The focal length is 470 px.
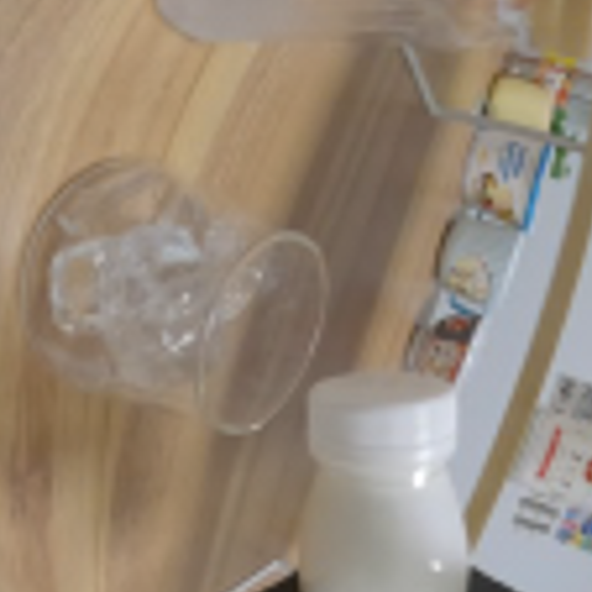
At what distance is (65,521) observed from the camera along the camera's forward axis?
0.170 meters

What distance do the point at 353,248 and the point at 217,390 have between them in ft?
0.752

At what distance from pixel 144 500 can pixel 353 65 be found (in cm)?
28.4

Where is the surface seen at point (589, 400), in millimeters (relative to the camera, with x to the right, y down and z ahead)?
(1237, 424, 1622)

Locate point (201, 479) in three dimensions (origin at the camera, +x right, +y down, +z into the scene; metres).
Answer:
(-0.061, 0.110, 0.263)

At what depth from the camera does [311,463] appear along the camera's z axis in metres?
0.421

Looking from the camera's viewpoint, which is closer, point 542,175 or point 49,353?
point 49,353

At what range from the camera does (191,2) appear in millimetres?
130

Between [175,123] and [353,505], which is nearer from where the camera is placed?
[353,505]

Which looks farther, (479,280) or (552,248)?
(552,248)

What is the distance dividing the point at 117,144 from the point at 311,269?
0.086 m

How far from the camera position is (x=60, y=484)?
166 mm

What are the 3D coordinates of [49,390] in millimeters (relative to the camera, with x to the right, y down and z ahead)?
(-96, 32, 155)

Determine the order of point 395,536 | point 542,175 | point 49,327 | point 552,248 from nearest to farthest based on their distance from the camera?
point 395,536 → point 49,327 → point 542,175 → point 552,248

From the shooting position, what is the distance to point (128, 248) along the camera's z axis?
12.4 centimetres

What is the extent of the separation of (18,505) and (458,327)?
0.525 meters

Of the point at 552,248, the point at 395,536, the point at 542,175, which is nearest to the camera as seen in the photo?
the point at 395,536

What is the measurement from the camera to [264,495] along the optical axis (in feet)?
1.137

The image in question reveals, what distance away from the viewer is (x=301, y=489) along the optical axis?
0.418 m

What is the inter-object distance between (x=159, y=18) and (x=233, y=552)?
0.355m

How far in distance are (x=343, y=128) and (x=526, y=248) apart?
1.858 m

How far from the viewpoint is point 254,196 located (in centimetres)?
23.4

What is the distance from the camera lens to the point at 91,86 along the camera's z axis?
13.3cm
